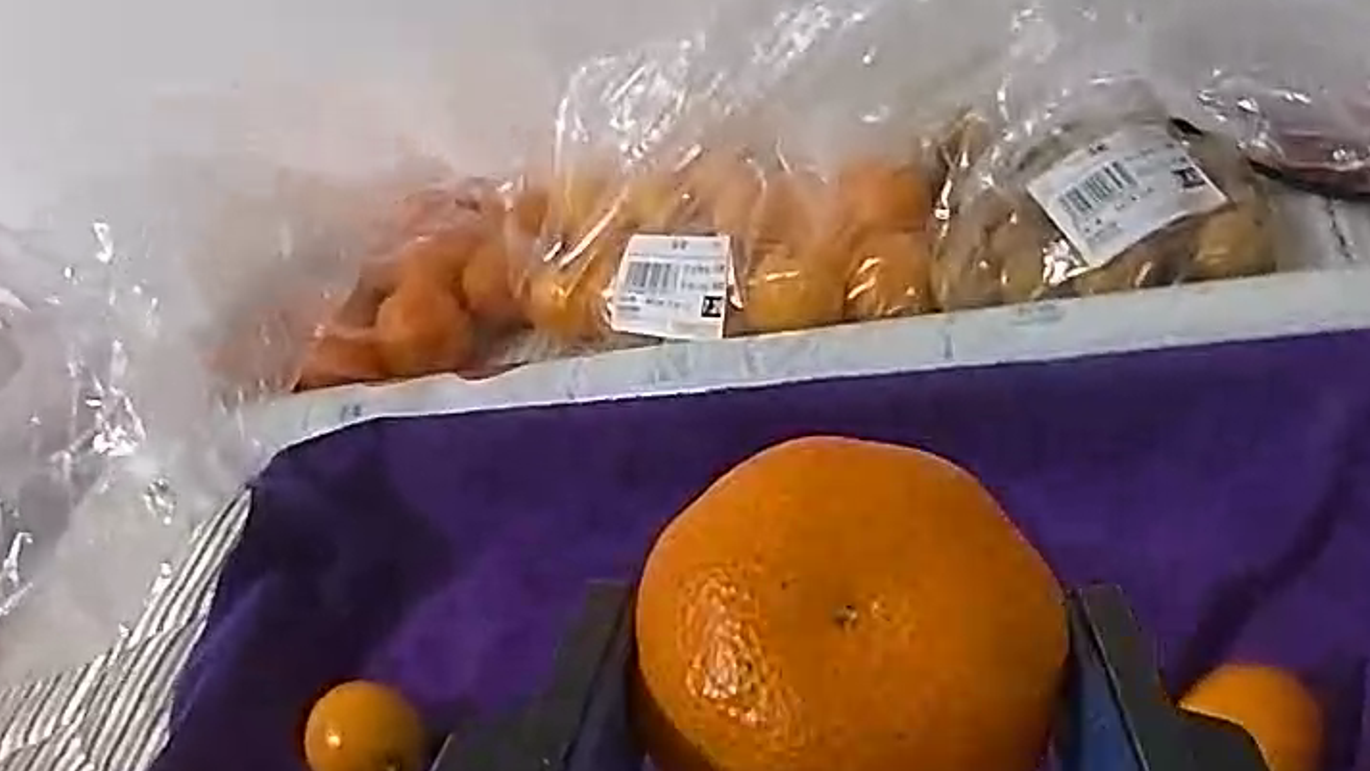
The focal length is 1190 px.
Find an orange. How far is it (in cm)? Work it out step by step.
Pixel: (844, 616)
Edge pixels: (639, 653), (1064, 661)
Apparent size = √((1064 - 639)² + (661 - 653)²) = 425 px
Actual size ≈ 3.9 cm
Depth = focal length × actual size / apparent size = 1190 × 3.9 / 425 = 10.9 cm
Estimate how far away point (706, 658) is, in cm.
10.2
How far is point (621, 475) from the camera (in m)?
0.348
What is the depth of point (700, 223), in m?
0.424
